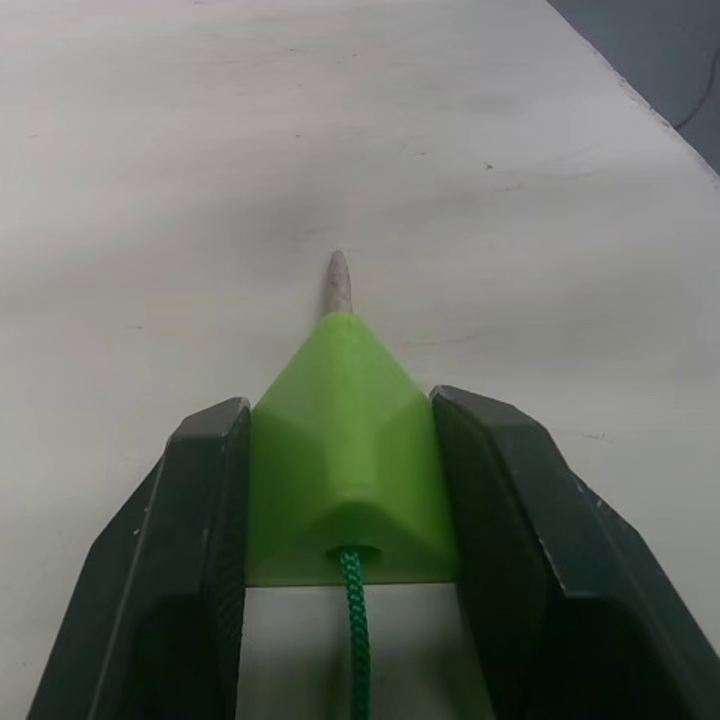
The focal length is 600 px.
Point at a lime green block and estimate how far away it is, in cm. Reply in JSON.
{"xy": [347, 476], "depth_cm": 7.4}
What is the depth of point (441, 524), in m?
0.08
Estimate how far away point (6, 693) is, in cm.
8.0
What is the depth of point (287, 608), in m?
0.09
